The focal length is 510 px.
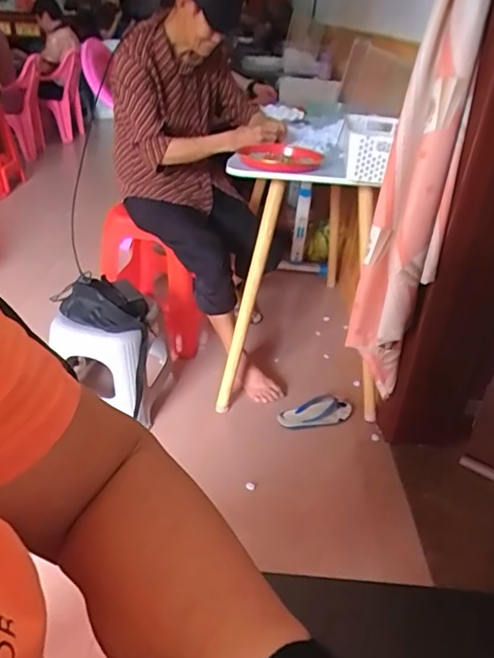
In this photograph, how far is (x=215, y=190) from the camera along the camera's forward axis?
5.074 feet

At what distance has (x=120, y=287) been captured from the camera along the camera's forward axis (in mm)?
1430

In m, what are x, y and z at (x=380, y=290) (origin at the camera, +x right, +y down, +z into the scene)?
(0.333, -0.096, 1.281)

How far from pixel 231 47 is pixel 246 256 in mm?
641

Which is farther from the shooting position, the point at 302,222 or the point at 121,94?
the point at 302,222

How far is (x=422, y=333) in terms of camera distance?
4.923ft

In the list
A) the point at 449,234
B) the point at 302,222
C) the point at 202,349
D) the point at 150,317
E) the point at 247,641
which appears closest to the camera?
the point at 247,641

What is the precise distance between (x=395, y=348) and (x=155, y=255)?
1017 millimetres

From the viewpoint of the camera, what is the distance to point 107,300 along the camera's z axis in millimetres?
1342

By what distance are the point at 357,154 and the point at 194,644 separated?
120.9 centimetres

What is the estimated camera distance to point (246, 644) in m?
0.218

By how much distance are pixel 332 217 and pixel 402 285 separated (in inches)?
46.15

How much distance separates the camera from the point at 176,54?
136.7 centimetres

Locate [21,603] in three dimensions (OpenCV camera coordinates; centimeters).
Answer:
(-10.0, 12.1, 22.7)

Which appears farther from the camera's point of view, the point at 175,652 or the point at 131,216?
the point at 131,216

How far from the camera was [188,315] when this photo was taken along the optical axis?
1762mm

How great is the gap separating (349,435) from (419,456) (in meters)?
0.205

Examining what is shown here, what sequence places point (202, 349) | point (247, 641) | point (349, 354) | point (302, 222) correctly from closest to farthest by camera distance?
point (247, 641) < point (349, 354) < point (202, 349) < point (302, 222)

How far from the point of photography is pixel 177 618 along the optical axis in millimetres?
227

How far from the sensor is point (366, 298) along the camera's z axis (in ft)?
4.435

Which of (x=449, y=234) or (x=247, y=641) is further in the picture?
(x=449, y=234)

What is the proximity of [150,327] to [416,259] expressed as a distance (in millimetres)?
700

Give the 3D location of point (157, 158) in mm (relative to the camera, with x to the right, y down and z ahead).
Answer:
(-244, -467, 1402)
